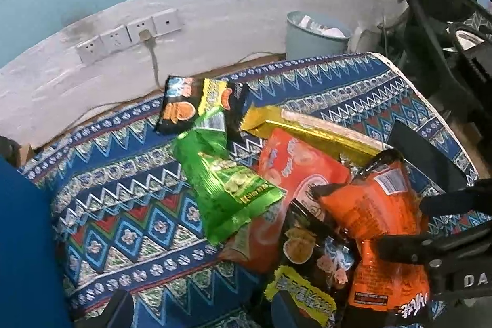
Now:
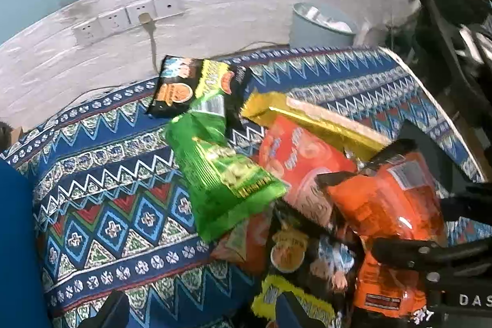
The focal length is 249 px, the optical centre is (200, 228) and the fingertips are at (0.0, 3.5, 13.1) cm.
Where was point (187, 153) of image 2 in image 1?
[194, 167]
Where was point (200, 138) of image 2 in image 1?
[205, 152]
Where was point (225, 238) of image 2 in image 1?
[231, 241]
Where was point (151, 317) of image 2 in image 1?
[166, 314]
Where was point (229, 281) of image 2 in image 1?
[235, 279]
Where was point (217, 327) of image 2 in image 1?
[226, 321]
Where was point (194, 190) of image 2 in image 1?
[201, 199]
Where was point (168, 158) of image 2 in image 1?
[176, 171]
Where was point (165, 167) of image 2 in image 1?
[174, 180]
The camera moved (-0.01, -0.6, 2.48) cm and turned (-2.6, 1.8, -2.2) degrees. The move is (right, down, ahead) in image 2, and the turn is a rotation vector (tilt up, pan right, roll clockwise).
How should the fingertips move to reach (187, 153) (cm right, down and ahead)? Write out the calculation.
Same point in image 1: (194, 167)
Lens distortion: small
Without the rotation = (194, 167) rotated by (2.6, -1.8, 2.2) degrees = (189, 154)
Parallax in x = 189 - 187 = 2 px, too small to triangulate
Depth ≈ 18.9 cm
Right of the camera ≈ -1.0 cm
Down from the camera ≈ -5.9 cm
From the fingertips = (right, down, depth) - fingertips = (-1.0, -5.9, 18.9) - (0.0, 3.5, 13.1) = (-1.0, -9.4, 5.8) cm
Would the fingertips close on that exact spot? no
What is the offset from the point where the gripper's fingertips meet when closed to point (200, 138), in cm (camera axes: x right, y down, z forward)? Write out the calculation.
Same point in image 1: (205, 152)
Lens distortion: small
Without the rotation = (205, 152) rotated by (2.6, -1.8, 2.2) degrees = (200, 140)
Parallax in y = 140 - 138 = 2 px, too small to triangulate
Depth ≈ 19.3 cm
Right of the camera ≈ 0.0 cm
Down from the camera ≈ -7.3 cm
From the fingertips = (right, down, depth) - fingertips = (0.0, -7.3, 19.3) - (0.0, 3.5, 13.1) = (0.0, -10.8, 6.2) cm
Would the fingertips close on that exact spot? no
